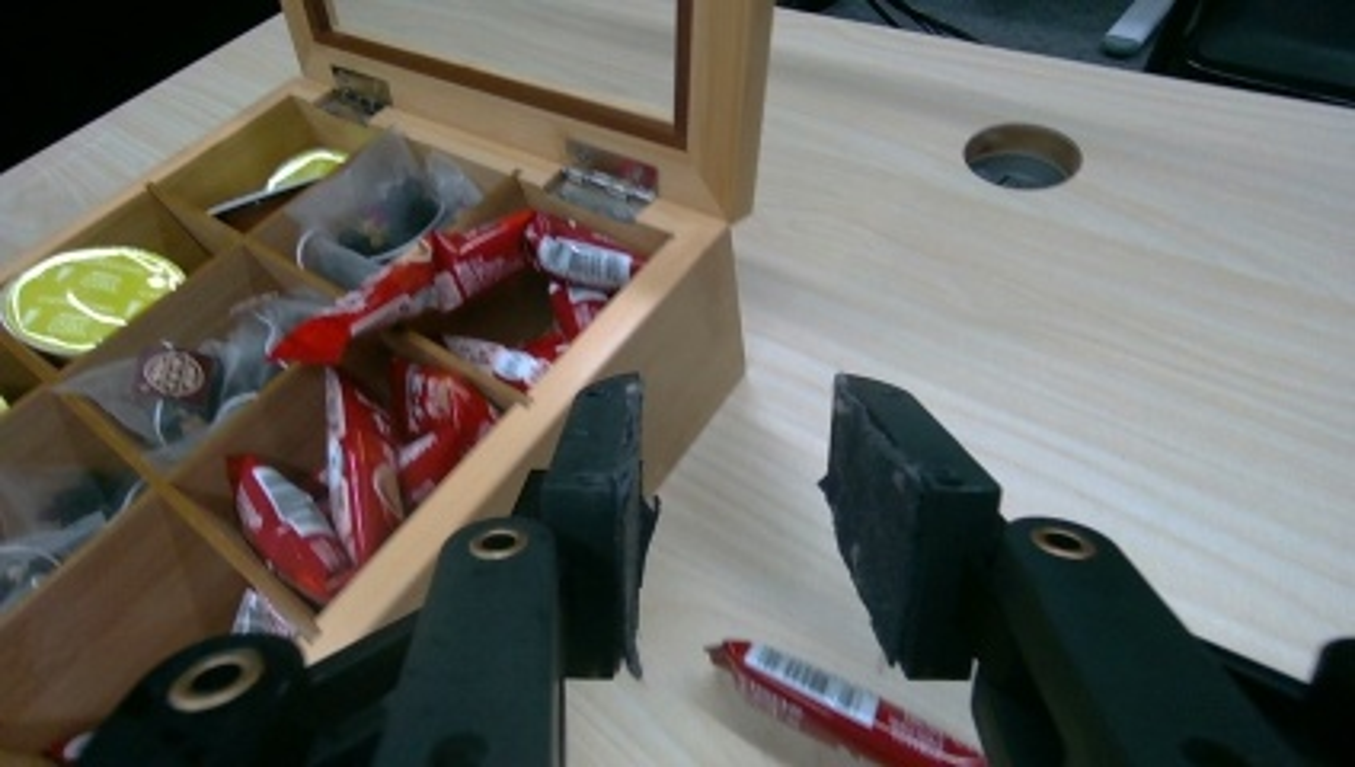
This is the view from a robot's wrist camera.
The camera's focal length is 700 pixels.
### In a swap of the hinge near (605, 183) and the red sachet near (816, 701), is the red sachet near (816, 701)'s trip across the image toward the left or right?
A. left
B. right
A.

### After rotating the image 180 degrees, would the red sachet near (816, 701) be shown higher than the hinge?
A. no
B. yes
B.

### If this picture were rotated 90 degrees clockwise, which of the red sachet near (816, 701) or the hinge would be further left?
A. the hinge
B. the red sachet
B.

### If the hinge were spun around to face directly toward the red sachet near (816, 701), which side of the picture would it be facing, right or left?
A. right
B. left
A.

